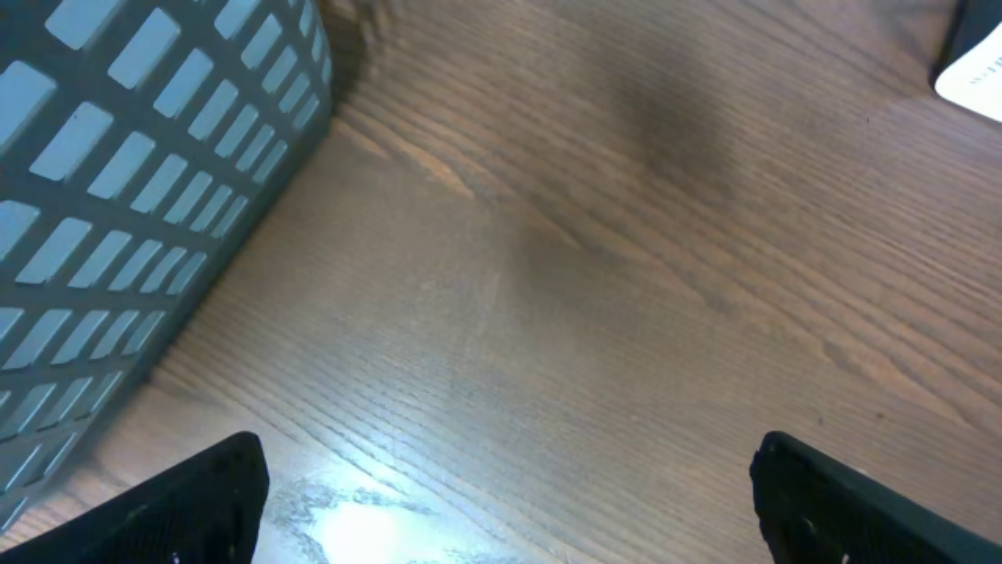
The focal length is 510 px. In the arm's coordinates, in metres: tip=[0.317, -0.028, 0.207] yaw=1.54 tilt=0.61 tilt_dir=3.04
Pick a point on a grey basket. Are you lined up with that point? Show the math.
Grey basket: pixel (165, 94)
Going straight down, the gripper lands at: (482, 393)
Gap right in the image: about -0.116 m
Gap up in the image: about 0.109 m
Image right, in the arm's axes = (cos(yaw), sin(yaw)) = (cos(1.54), sin(1.54)) = (0.031, 1.000)
Image up, in the arm's axes = (-sin(yaw), cos(yaw)) = (-1.000, 0.031)
Move = gap right * image right + gap up * image up = -0.116 * (0.031, 1.000) + 0.109 * (-1.000, 0.031) = (-0.113, -0.113) m
New position = tip + move = (0.317, -0.028) + (-0.113, -0.113) = (0.204, -0.141) m
Length of the move = sqrt((-0.113)^2 + (-0.113)^2) = 0.160 m
Lined up (within 0.02 m)? 0.160 >= 0.02, so no
